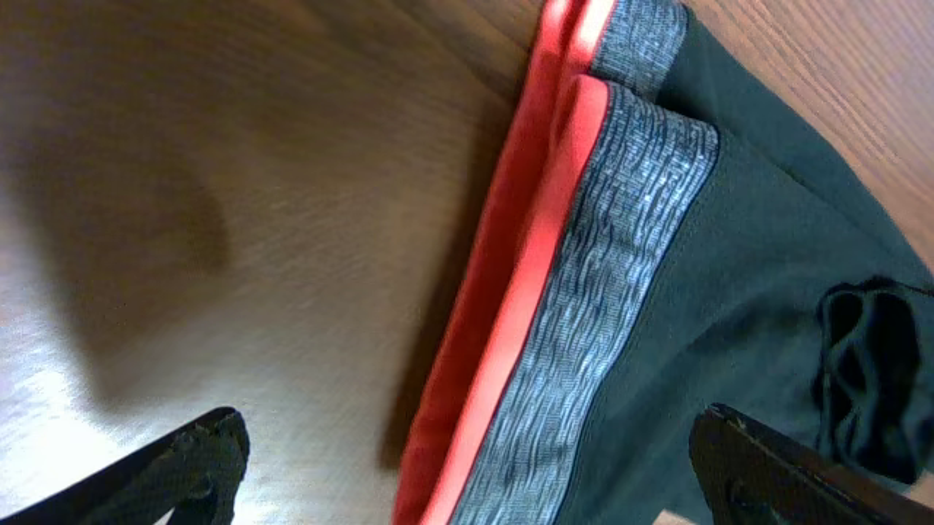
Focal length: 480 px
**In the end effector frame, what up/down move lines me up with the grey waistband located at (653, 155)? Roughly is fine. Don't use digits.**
Up by four centimetres

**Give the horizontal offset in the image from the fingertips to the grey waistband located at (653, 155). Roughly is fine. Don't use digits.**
Right by five centimetres

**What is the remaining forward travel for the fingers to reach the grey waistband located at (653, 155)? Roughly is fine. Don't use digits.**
Six centimetres

